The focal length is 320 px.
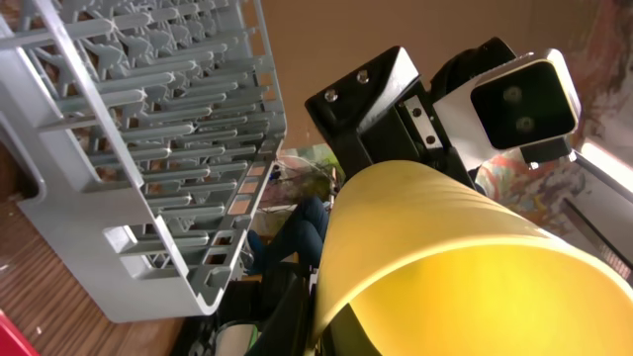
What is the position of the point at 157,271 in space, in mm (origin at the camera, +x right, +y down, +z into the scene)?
(-144, 84, 290)

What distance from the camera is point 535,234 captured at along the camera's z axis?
6.7cm

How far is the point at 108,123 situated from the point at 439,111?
208mm

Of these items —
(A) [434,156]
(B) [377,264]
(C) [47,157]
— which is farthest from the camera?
(C) [47,157]

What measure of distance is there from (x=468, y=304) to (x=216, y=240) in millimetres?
279

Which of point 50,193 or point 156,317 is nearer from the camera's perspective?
point 50,193

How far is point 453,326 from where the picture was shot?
0.115m

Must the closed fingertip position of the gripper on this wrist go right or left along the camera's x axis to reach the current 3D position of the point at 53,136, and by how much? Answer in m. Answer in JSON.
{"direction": "left", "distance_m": 0.178}

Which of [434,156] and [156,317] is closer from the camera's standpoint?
[434,156]

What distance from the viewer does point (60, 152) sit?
0.729ft

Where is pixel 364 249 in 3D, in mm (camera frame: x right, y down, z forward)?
(12, 17, 77)

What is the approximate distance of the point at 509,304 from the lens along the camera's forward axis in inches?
4.08

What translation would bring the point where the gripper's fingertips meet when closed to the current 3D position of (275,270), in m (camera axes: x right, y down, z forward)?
(-0.058, 0.097, 0.367)

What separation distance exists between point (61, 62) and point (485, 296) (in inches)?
13.69

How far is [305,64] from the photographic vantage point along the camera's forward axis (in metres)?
0.811

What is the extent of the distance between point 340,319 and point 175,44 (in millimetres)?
479

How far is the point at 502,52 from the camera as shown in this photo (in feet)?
0.754

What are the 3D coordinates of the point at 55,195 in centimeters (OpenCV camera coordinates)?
(-19.5, 1.2, 23.7)

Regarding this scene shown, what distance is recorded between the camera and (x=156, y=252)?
0.879 ft

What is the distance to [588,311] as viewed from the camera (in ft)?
0.280

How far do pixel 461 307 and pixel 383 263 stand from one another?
69mm

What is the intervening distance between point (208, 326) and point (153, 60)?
0.357m

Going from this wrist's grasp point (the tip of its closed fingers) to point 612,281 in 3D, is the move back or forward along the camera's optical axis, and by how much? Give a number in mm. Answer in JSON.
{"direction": "back", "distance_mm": 21}

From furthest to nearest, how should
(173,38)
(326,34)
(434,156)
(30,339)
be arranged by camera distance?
(326,34) > (173,38) > (30,339) > (434,156)

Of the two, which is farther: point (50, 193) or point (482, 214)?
point (50, 193)

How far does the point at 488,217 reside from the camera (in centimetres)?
7.3

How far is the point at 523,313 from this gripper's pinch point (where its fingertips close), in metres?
0.067
